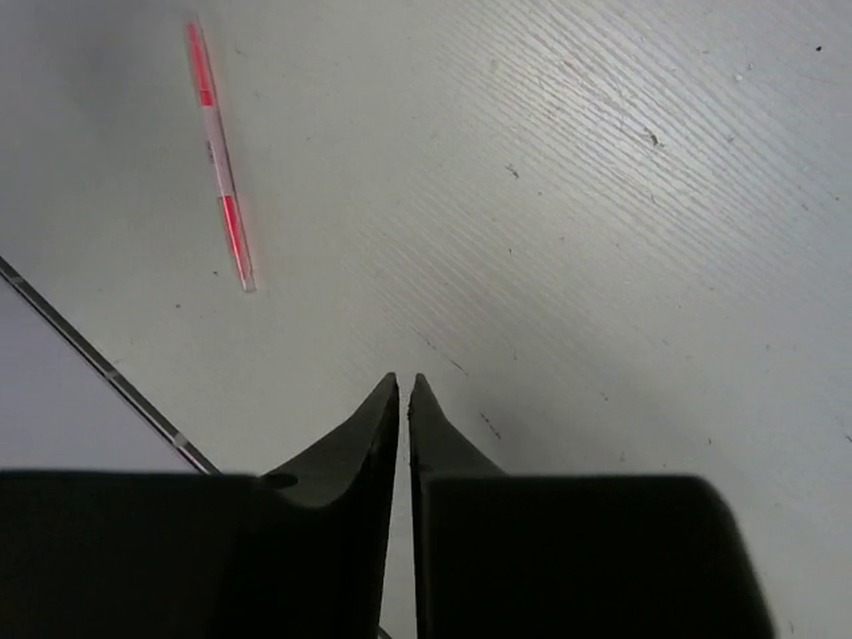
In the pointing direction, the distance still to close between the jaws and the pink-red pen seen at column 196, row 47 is 20.9 centimetres.
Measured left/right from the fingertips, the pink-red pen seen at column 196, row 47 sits 11.9 centimetres to the left.
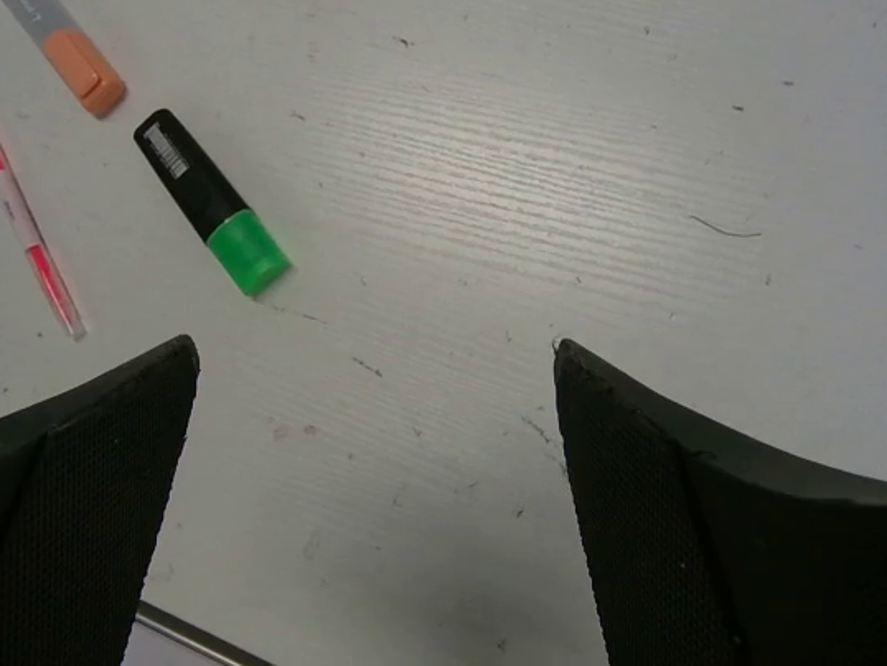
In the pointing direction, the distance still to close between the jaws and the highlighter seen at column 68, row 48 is 21.6 centimetres.
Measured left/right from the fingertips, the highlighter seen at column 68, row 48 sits 16.5 centimetres to the left.
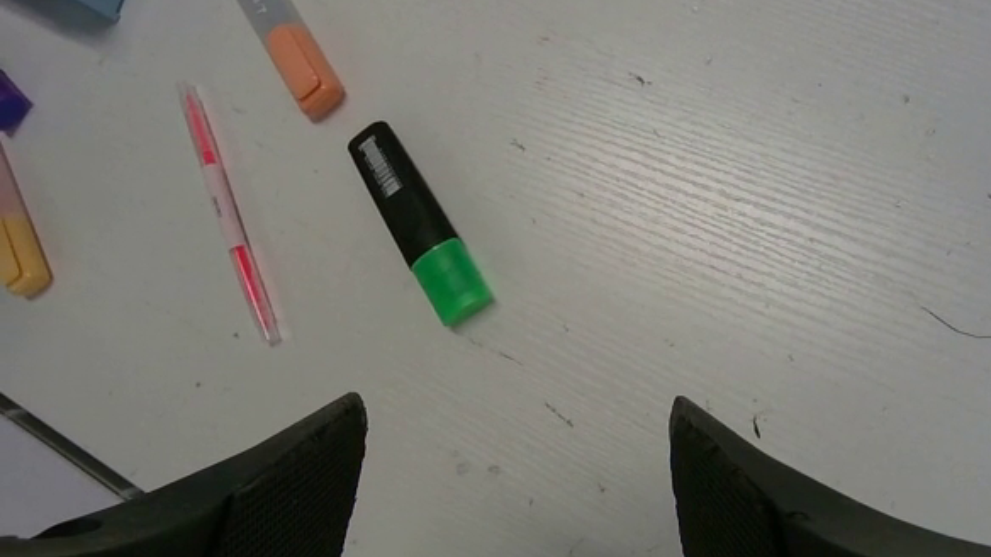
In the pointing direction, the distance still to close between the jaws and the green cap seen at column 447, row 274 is 12.9 centimetres.
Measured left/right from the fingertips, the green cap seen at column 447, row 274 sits 3.8 centimetres to the left.
